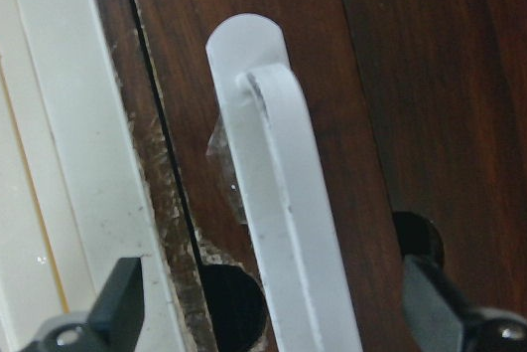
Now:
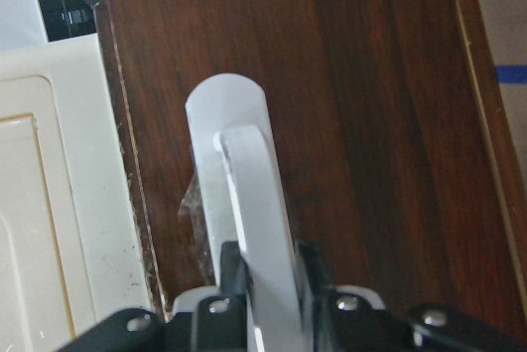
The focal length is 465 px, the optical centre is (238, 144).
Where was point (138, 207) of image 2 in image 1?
[146, 156]
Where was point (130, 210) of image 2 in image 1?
[134, 161]
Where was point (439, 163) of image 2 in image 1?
[520, 87]
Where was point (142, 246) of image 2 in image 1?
[153, 206]
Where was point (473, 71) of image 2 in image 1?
out of view
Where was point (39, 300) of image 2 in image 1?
[21, 283]
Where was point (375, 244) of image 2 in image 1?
[444, 190]
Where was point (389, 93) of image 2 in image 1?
out of view
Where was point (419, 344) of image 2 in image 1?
on the gripper
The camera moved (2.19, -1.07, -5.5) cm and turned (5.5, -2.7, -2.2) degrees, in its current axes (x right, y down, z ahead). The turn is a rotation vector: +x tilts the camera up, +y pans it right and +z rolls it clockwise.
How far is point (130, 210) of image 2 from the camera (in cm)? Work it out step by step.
Same point in image 1: (134, 161)
Lens distortion: small
Without the rotation = (134, 161) rotated by (-5.5, 2.7, 2.2) degrees = (155, 202)
Disparity in x = 155 - 130 = 25 px
Pixels from centre = 155 - 238 = -83 px
Depth = (focal length * move right - pixels from centre * move ahead) / disparity = (465 * 2.19 - (-83) * (-5.5)) / 25 = (1018.35 - 456.5) / 25 = 561.85 / 25 = 22.5 cm
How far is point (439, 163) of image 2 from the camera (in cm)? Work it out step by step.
Same point in image 1: (520, 87)
Lens distortion: small
Without the rotation = (520, 87) rotated by (-5.5, 2.7, 2.2) degrees = (550, 142)
Disparity in x = 550 - 439 = 111 px
Pixels from centre = 550 - 238 = 312 px
Depth = (focal length * move right - pixels from centre * move ahead) / disparity = (465 * 2.19 - 312 * (-5.5)) / 111 = (1018.35 - (-1716)) / 111 = 2734.35 / 111 = 24.6 cm
